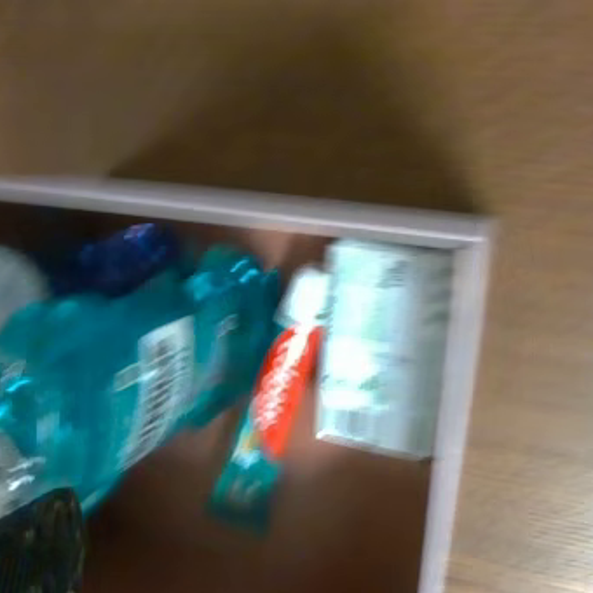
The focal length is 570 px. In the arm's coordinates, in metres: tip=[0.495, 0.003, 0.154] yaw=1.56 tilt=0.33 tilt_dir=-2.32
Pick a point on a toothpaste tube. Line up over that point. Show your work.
Toothpaste tube: pixel (243, 489)
Spot straight below the gripper: (442, 335)
Offset right in the image ≈ -0.098 m
Offset up in the image ≈ -0.091 m
Image right, in the arm's axes = (cos(yaw), sin(yaw)) = (cos(1.56), sin(1.56)) = (0.011, 1.000)
Image up, in the arm's axes = (-sin(yaw), cos(yaw)) = (-1.000, 0.011)
Move = offset right × image right + offset up × image up = -0.098 × (0.011, 1.000) + (-0.091) × (-1.000, 0.011) = (0.090, -0.099) m
New position = tip + move = (0.495, 0.003) + (0.090, -0.099) = (0.585, -0.096) m
Length of the move = √(0.090² + (-0.099)²) = 0.134 m
Lined up before moving (within 0.02 m)? 0.134 ≥ 0.02, so no
